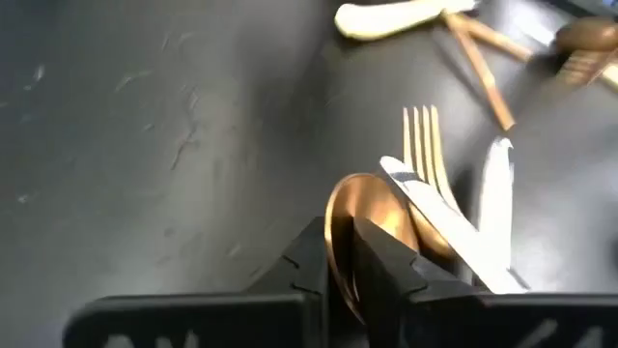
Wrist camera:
Prompt: Give the depth of point (x=221, y=49) relative to the camera. I need it in centimeters. Roughly is fine. Format: JSON
Response: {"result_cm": 15}

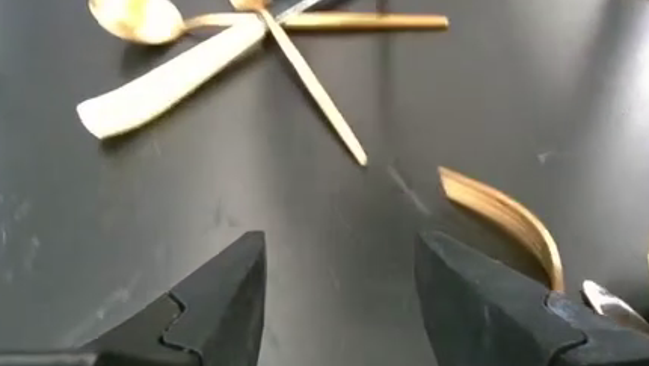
Prompt: Give the depth of point (x=27, y=64) relative to the camera. I need it in centimeters. Roughly is fine. Format: JSON
Response: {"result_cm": 28}

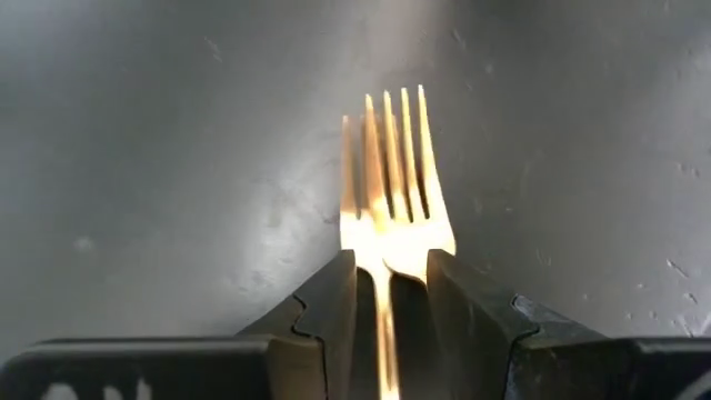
Prompt: Give the depth of point (x=539, y=61) relative to the camera. I need it in centimeters. Roughly is fine. Format: JSON
Response: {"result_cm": 14}

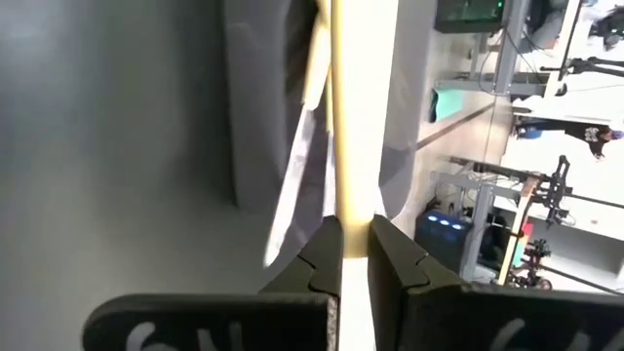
Prompt: Give the depth of point (x=30, y=75) relative to the camera. I need it in centimeters. Roughly is fine. Format: JSON
Response: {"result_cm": 14}

